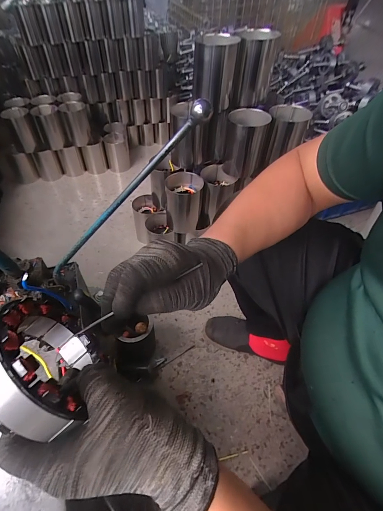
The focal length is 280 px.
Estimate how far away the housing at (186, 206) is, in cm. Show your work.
Edges: (186, 171), (177, 233)
Real span: about 21.1 cm
Span in pixels = sqrt((186 - 177)^2 + (233 - 171)^2) = 63 px
Distance = focal length * real span / span in pixels = 280 * 21.1 / 63 = 93.8 cm
